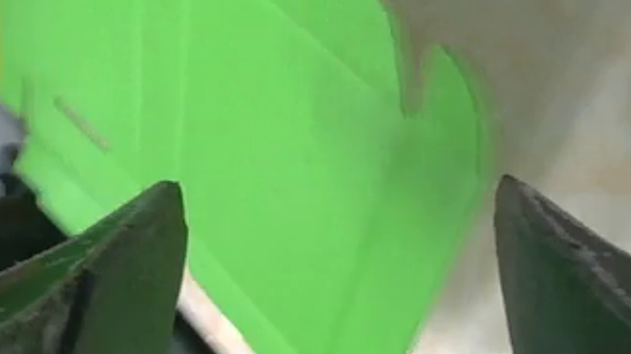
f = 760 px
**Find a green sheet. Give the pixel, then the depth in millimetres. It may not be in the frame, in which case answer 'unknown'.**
187,72, 223 mm

